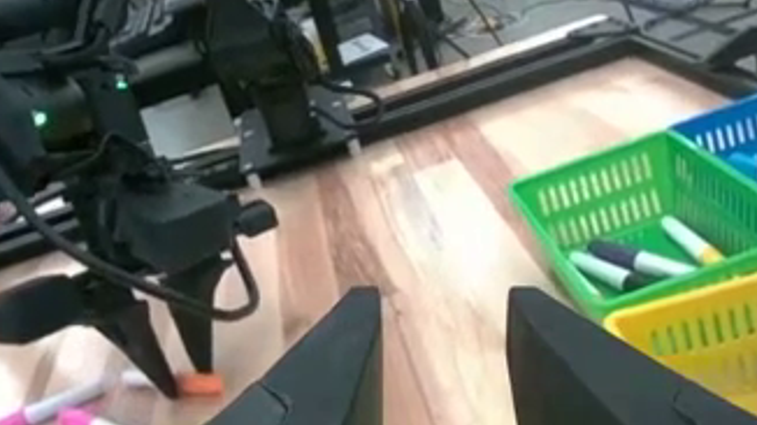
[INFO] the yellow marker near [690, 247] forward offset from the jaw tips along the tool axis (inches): 12
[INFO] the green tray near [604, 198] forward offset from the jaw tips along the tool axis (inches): 14
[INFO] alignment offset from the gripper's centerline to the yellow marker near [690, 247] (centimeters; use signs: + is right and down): (18, 13)
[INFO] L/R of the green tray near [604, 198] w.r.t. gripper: right
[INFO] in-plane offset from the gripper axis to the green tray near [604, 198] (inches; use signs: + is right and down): (5, 5)
